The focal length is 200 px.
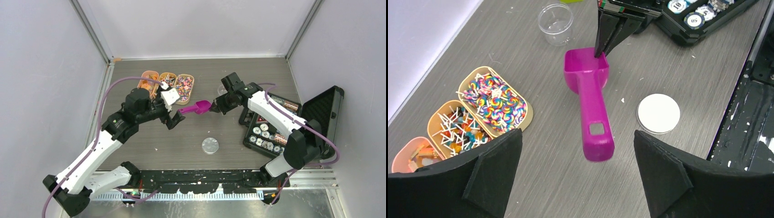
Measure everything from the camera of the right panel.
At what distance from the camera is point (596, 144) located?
137mm

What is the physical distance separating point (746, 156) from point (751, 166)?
17mm

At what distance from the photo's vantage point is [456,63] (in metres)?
0.535

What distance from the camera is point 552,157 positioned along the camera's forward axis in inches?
16.44

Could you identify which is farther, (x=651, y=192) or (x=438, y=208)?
(x=651, y=192)

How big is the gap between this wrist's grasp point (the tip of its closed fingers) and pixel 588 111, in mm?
24

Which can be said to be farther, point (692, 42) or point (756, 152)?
point (692, 42)

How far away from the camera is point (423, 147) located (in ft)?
1.446

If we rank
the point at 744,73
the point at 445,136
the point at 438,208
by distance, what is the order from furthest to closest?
the point at 445,136 > the point at 744,73 > the point at 438,208

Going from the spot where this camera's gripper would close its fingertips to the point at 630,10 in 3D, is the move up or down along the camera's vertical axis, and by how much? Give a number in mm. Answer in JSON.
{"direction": "up", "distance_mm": 136}

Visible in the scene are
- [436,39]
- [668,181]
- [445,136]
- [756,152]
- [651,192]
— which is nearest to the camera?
[668,181]

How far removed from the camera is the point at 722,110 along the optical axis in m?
0.390

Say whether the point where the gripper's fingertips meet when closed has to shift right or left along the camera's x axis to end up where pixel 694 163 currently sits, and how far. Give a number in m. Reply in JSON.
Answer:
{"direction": "right", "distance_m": 0.050}

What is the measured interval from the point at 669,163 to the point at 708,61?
43.0 centimetres

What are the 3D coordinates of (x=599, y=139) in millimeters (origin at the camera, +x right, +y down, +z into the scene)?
(13, 20, 137)

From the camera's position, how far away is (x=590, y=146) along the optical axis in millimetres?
139

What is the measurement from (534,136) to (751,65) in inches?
19.07

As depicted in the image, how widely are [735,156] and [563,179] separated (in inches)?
12.97

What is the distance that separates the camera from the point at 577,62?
294 mm

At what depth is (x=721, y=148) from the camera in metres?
0.370

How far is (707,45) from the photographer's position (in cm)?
43.5

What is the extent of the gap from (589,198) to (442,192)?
0.357m

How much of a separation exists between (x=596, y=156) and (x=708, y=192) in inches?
3.27

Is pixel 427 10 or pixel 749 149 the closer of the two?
pixel 749 149

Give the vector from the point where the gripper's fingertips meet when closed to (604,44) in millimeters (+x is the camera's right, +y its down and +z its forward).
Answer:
(36, -109, 122)

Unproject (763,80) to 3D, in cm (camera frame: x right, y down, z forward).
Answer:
(36.3, -6.0, 38.6)

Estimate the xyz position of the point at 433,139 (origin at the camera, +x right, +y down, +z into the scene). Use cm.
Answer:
(-32.7, 6.4, 42.9)
